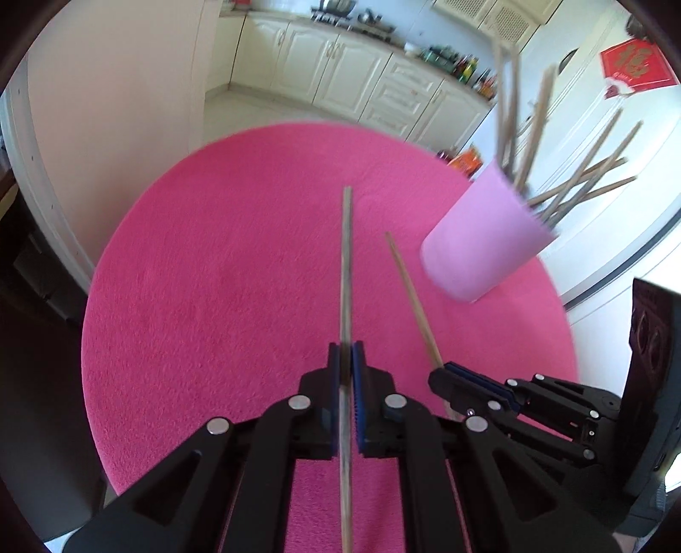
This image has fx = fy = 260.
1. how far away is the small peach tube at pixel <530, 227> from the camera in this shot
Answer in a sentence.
This image doesn't seem to have a small peach tube in it.
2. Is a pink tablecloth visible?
Yes.
